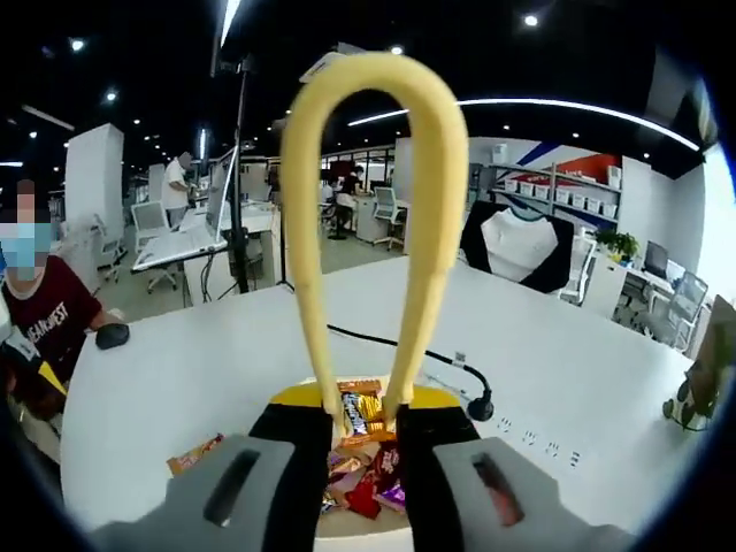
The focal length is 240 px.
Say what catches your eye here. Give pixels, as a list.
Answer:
- candy bar [362,412]

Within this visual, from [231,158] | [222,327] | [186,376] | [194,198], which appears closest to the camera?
[186,376]

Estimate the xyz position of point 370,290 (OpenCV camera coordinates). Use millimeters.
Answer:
(14, 41, 610)

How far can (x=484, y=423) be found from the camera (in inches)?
9.26

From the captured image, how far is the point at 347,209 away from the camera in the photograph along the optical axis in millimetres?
4363

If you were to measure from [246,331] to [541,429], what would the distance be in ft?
1.647

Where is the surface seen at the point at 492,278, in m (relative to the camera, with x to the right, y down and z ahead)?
(0.433, 0.016, 0.741)

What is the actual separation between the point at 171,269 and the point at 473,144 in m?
5.829

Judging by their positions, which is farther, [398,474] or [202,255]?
[202,255]

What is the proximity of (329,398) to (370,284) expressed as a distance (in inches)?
22.34

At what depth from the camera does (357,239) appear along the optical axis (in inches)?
170.03

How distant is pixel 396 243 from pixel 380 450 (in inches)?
150.74

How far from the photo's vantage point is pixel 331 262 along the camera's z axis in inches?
122.47

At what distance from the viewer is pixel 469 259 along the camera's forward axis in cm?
88.4

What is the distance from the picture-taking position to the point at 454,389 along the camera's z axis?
0.975 ft

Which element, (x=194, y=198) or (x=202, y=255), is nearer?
(x=202, y=255)

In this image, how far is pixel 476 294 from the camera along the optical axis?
612mm

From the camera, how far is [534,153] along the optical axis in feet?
11.336
